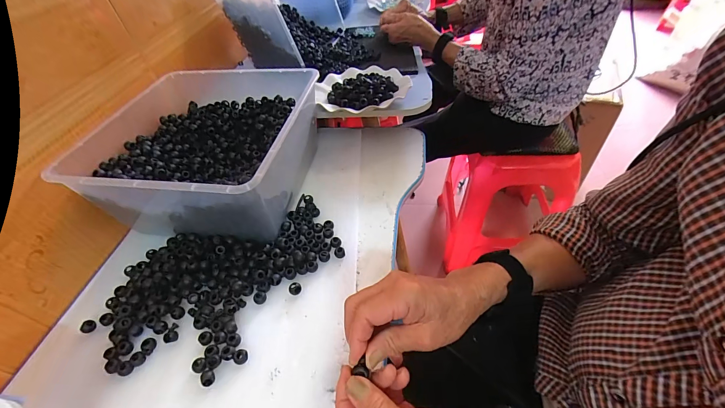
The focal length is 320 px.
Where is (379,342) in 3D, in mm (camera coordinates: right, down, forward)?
(15, 122, 280)

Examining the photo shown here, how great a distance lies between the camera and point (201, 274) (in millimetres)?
426

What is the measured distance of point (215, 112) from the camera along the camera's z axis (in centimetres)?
60.1

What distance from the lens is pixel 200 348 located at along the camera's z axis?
0.367 metres

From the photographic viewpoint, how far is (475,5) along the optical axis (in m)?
0.833

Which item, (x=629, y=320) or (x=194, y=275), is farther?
(x=194, y=275)

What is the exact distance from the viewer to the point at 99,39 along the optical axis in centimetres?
48.0

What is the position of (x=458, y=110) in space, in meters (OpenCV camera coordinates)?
(0.245, -0.238, 0.812)

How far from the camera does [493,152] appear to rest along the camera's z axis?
2.678ft

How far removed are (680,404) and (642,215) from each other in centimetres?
15.4

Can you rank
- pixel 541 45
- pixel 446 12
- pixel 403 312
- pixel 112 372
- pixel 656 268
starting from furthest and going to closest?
pixel 446 12
pixel 541 45
pixel 112 372
pixel 656 268
pixel 403 312

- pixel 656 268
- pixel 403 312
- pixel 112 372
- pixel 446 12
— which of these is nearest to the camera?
pixel 403 312

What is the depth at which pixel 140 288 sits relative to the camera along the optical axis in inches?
16.30

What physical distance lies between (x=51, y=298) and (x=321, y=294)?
0.365 meters

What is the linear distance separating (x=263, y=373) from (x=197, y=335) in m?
0.100

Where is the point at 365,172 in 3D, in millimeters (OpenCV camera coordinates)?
(6, -57, 578)

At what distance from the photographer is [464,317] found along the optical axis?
0.925 feet

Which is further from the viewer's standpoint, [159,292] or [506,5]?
[506,5]

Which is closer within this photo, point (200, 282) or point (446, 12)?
point (200, 282)

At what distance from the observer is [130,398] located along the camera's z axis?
1.120 feet

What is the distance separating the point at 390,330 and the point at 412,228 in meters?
1.107

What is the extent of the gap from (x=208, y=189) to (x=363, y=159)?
1.007 feet

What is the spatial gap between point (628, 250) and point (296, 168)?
46.7 centimetres
